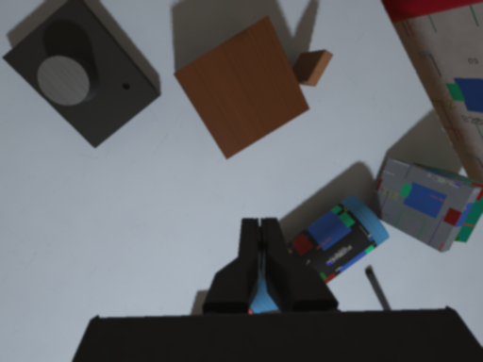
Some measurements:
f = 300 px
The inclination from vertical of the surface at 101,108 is 90 degrees.
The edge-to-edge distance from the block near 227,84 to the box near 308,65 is 0.3 inches.
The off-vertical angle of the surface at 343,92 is 90 degrees.
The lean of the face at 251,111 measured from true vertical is 90 degrees.
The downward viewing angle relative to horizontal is 67 degrees.
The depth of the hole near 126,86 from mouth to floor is 0.2 inches.
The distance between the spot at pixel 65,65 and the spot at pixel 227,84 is 4.3 inches.
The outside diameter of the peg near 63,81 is 1.3 inches.
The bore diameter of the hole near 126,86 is 0.2 inches.
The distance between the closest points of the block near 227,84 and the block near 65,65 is 0.8 inches.
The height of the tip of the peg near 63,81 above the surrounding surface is 1.1 inches.
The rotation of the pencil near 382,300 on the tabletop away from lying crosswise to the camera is 60 degrees.
